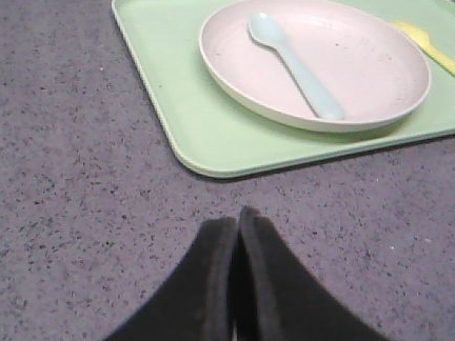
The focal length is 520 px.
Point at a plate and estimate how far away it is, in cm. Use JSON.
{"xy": [372, 66], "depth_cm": 47.0}
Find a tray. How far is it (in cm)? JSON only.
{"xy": [217, 137], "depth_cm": 37.9}
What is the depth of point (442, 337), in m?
0.281
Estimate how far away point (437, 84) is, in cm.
47.0
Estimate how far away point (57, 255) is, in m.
0.291
